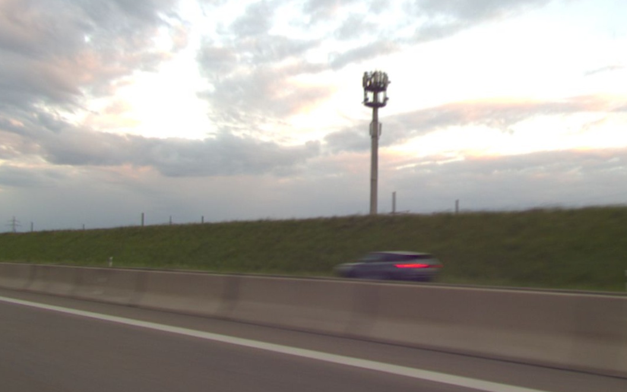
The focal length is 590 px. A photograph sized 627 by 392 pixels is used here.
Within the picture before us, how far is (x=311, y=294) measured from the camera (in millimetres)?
9565

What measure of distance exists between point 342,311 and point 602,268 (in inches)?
874

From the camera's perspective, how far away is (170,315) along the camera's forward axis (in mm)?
12250

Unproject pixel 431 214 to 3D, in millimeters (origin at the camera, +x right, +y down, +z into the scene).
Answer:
(8726, 1319, 42832)

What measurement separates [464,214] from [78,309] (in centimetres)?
2942

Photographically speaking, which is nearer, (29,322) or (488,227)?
(29,322)

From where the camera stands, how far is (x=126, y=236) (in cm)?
7277

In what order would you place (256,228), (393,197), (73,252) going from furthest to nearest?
(73,252)
(393,197)
(256,228)

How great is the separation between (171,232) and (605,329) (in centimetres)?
6224

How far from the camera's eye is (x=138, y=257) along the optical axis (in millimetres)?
62199

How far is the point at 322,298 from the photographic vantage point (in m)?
9.36

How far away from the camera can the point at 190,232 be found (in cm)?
6221

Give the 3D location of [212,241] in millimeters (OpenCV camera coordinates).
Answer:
(-9178, 4136, 56244)

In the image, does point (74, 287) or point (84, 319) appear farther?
point (74, 287)

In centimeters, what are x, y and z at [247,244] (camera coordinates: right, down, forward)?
(-552, 405, 5144)

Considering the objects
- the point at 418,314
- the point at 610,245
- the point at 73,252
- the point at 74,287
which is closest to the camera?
the point at 418,314

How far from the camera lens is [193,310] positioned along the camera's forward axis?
11.9 metres

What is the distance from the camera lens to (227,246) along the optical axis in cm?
5310

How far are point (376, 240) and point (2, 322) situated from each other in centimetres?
3034

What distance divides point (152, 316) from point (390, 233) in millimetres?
30189

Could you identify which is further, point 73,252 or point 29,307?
point 73,252

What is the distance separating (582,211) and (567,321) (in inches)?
1143

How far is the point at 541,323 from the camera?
21.6 ft
